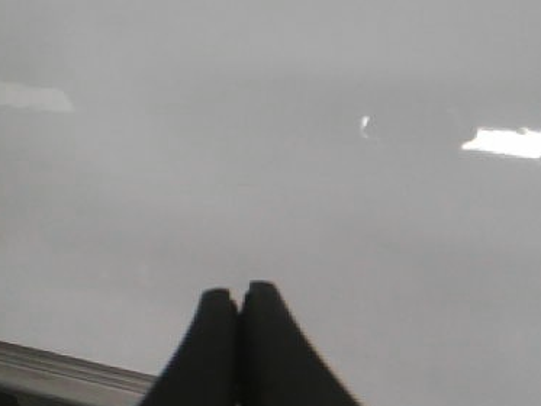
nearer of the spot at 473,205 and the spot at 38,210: spot at 473,205
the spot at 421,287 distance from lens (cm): 28.6
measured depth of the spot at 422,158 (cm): 27.8
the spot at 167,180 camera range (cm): 30.4
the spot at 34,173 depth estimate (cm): 31.8
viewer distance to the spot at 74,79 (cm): 30.6
